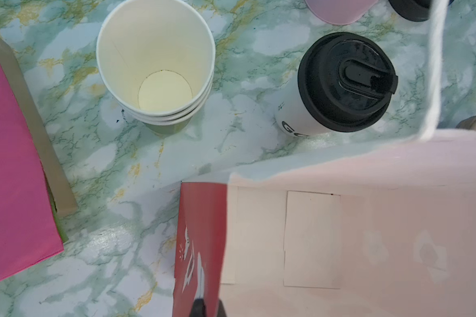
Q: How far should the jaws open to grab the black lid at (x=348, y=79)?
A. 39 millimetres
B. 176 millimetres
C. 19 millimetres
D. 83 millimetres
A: D
